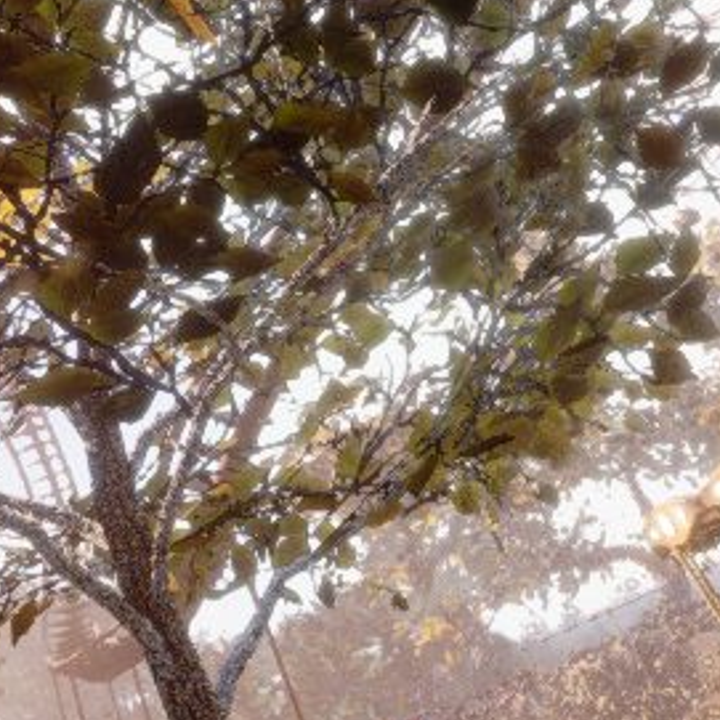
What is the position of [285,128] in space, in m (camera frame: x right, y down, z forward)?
(-0.16, -0.46, 1.65)

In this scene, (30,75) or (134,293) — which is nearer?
(30,75)

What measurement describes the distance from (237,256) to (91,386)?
0.49m

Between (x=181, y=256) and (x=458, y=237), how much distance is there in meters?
1.95

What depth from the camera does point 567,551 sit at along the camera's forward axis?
6239cm

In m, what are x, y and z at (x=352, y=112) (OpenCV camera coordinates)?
(-0.03, -0.56, 1.89)

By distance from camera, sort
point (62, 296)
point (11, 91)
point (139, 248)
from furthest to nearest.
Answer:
point (139, 248), point (62, 296), point (11, 91)

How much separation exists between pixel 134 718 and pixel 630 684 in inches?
1822

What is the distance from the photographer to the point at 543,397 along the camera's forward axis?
143 inches

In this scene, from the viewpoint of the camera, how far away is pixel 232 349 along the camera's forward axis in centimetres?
238

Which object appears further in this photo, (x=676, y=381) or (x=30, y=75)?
(x=676, y=381)

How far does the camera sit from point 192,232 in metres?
1.74

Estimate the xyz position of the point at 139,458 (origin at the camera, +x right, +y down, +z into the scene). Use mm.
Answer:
(-799, 343, 2952)

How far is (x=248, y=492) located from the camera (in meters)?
5.01

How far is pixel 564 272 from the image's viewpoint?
12.2ft

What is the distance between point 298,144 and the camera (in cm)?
186

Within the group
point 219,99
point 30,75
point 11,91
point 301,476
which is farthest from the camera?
point 301,476

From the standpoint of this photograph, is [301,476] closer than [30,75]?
No

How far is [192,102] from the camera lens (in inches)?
65.3

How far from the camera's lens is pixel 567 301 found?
371cm

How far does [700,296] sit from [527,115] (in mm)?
1084

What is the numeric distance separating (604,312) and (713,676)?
55.5m

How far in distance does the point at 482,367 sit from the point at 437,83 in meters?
1.73
